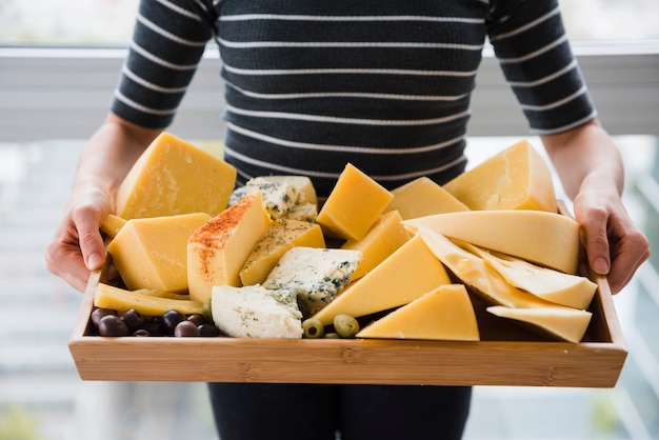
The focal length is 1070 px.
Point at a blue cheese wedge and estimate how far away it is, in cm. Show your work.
Location: (314, 275)
Endpoints: (264, 286), (358, 264)
Span in pixels = sqrt((358 - 264)^2 + (286 - 264)^2) = 97 px
Real span: about 8.8 cm
Depth = focal length * real span / span in pixels = 1070 * 8.8 / 97 = 97.1 cm
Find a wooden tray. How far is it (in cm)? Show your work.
Location: (363, 357)
Endpoints: (73, 357), (624, 357)
Span in pixels = 624 - 73 = 551 px
Real span: about 47.7 cm
Depth = focal length * real span / span in pixels = 1070 * 47.7 / 551 = 92.6 cm
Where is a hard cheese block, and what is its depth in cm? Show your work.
Location: (513, 235)
Endpoints: (405, 220), (578, 245)
Span in pixels = sqrt((578 - 405)^2 + (245 - 220)^2) = 175 px
Real span: about 16.3 cm
Depth = focal length * real span / span in pixels = 1070 * 16.3 / 175 = 99.7 cm
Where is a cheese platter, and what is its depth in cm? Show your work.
Location: (346, 293)
Endpoints: (90, 284), (612, 297)
Span in pixels = sqrt((612 - 90)^2 + (297 - 284)^2) = 522 px
Real span: about 47.0 cm
Depth = focal length * real span / span in pixels = 1070 * 47.0 / 522 = 96.3 cm
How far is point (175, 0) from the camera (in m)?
1.191
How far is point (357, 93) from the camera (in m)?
1.195
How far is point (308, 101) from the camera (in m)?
1.204
